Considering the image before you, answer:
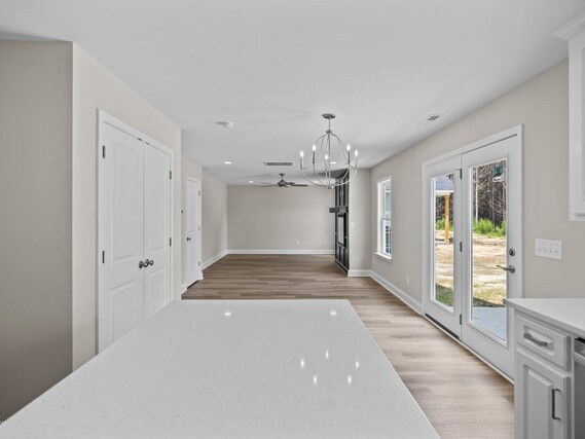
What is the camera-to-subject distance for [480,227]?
307 centimetres

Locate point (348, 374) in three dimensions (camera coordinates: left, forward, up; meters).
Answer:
(-0.15, 0.91, -0.42)

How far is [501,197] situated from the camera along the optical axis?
9.18ft

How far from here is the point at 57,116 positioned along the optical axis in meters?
1.99

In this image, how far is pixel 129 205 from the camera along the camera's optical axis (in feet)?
8.61

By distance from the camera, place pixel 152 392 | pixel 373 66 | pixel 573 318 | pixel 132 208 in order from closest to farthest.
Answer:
pixel 152 392 < pixel 573 318 < pixel 373 66 < pixel 132 208

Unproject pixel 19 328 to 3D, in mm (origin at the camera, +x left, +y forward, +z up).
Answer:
(1592, 1972, -635)

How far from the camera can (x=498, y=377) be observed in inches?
106

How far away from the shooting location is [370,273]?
6.98 meters

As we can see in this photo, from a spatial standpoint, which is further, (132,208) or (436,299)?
(436,299)

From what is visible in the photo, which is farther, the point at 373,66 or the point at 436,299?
the point at 436,299

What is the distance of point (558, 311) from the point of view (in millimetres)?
1589

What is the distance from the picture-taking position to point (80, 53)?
2.05 metres

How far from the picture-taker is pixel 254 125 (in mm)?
3712

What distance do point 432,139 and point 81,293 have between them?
3.84 meters

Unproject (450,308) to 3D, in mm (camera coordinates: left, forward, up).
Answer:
(-1722, 3647, -973)

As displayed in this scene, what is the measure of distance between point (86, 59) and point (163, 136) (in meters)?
1.25

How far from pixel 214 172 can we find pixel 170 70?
539cm

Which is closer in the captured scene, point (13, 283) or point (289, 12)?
point (289, 12)

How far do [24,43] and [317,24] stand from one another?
1710mm

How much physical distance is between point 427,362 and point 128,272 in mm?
2635

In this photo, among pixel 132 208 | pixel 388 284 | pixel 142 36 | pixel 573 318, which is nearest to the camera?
pixel 573 318

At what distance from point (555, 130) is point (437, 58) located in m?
0.94
